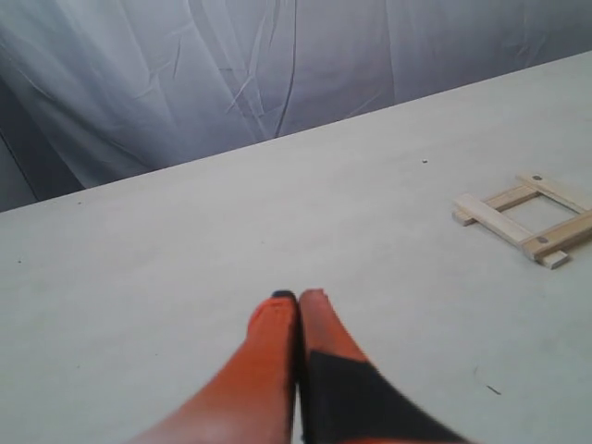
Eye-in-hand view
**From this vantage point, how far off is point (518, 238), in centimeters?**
Point (518, 238) sits about 39 centimeters away.

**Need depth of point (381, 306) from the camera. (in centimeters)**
About 36 centimeters.

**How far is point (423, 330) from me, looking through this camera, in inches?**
That's 13 inches.

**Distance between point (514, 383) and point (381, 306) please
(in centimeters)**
It's about 11 centimeters.

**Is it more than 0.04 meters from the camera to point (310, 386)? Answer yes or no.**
yes

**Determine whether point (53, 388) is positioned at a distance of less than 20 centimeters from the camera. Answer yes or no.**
no

